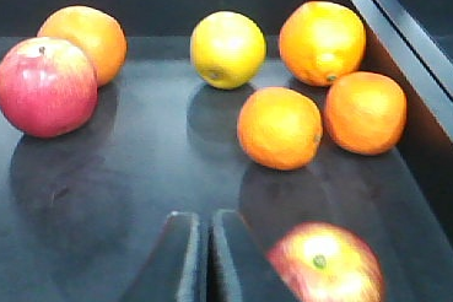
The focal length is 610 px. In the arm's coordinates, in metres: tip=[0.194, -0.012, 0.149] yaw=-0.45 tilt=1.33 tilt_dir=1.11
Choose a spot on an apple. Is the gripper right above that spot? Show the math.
Apple: at (44, 81)
Where the gripper would land: (202, 259)
Error right in the picture ≈ -0.120 m
Error up in the picture ≈ 0.371 m
Picture right, in the arm's axes = (cos(yaw), sin(yaw)) = (cos(-0.45), sin(-0.45)) = (0.900, -0.435)
Picture up, in the arm's axes = (-sin(yaw), cos(yaw)) = (0.435, 0.900)
Move = error right * picture right + error up * picture up = -0.120 * (0.900, -0.435) + 0.371 * (0.435, 0.900) = (0.053, 0.386) m
New position = tip + move = (0.194, -0.012) + (0.053, 0.386) = (0.247, 0.374) m
Distance to move = sqrt(0.053^2 + 0.386^2) = 0.390 m
Lined up (within 0.02 m)? 0.390 >= 0.02, so no
